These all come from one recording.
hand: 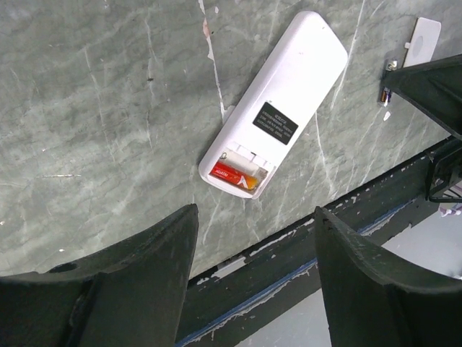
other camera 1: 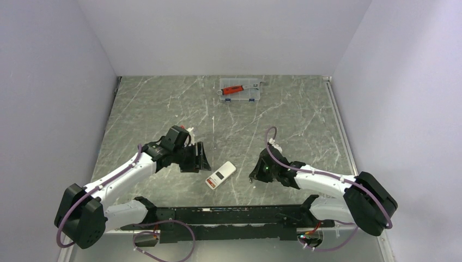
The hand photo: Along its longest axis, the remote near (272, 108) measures 131 millimetres.
